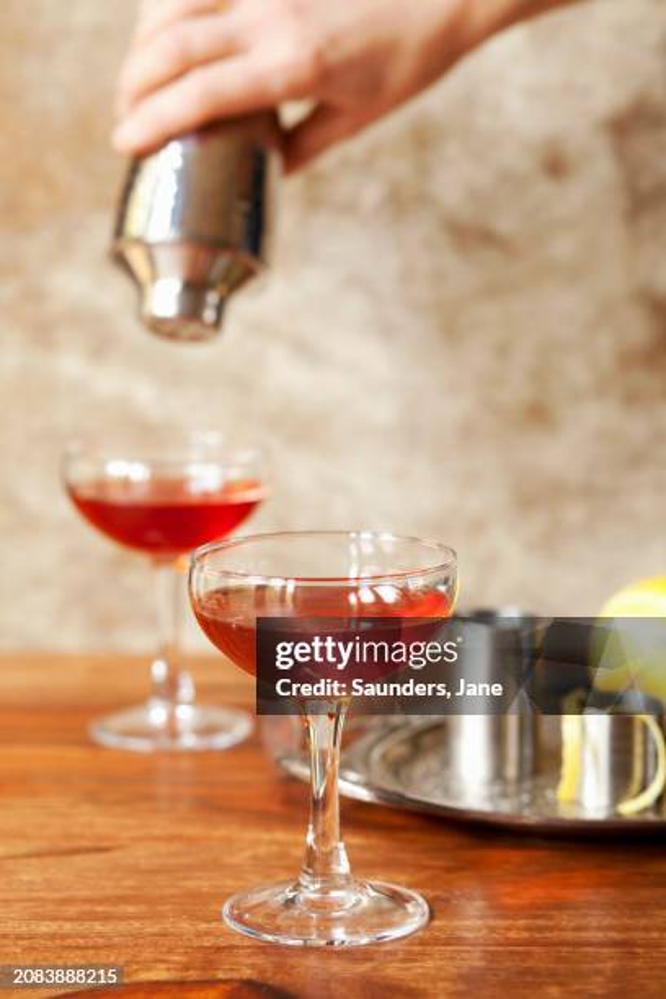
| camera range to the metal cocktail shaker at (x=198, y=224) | 96.7 centimeters |
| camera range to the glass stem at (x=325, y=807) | 73.3 centimeters |
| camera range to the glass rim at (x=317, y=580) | 69.6 centimeters |
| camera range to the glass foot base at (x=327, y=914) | 72.4 centimeters |
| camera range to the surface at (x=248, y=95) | 99.0 centimeters |
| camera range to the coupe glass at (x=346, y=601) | 69.5 centimeters |
